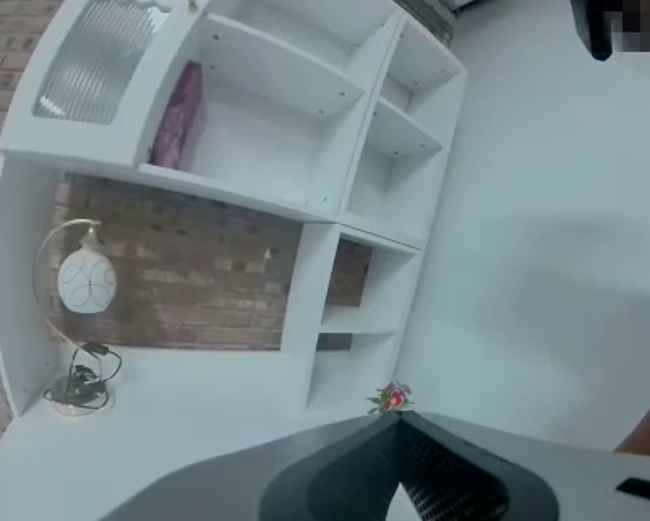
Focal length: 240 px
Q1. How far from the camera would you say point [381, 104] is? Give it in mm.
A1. roughly 574mm

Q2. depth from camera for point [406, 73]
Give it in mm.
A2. roughly 776mm

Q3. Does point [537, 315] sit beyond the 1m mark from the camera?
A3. no

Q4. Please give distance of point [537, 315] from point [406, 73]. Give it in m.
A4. roughly 0.955m

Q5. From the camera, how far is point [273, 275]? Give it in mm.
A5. roughly 864mm

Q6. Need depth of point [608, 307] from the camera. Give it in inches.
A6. roughly 12.8in

